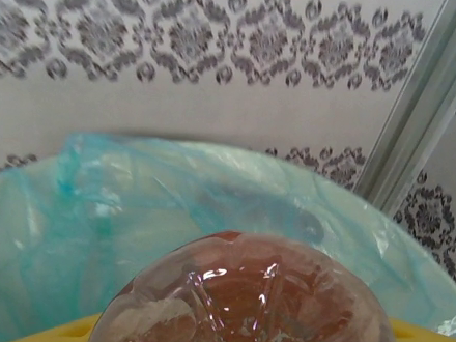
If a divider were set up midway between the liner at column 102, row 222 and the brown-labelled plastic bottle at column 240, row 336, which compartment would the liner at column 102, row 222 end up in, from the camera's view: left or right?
Left
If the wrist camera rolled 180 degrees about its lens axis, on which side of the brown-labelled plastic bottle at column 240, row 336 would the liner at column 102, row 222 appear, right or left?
Right
